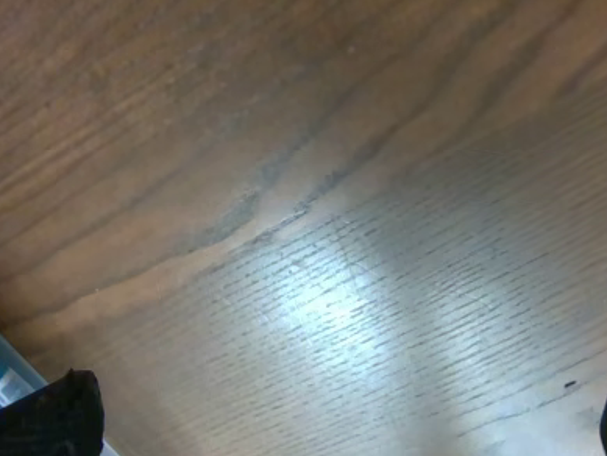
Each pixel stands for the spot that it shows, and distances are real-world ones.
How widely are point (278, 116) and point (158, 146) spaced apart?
0.06 m

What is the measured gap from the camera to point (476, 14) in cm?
19.8

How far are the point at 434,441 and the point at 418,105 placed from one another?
0.20 meters

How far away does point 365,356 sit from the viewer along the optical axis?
274mm

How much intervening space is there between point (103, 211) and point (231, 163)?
0.222 ft

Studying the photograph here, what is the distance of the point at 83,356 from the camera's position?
0.29m

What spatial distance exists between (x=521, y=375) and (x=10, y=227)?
276mm

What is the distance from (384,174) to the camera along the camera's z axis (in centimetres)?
22.9

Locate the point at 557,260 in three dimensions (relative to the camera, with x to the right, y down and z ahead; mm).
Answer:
(127, 16, 241)

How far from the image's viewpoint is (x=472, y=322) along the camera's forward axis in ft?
0.85

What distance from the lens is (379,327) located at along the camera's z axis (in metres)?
0.27

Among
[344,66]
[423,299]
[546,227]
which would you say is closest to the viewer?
[344,66]

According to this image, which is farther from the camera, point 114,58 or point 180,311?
point 180,311

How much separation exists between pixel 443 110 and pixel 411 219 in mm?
53

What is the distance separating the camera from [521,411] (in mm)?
284

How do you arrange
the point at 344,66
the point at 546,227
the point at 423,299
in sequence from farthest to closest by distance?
the point at 423,299, the point at 546,227, the point at 344,66

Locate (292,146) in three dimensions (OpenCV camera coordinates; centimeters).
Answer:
(-0.4, -3.7, 22.8)

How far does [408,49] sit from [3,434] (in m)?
0.19

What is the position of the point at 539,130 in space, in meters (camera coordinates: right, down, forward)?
(0.104, -0.043, 0.214)

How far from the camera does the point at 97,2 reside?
210mm

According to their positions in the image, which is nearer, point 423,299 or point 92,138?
point 92,138

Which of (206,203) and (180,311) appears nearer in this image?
(206,203)

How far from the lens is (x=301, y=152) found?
22.8 cm
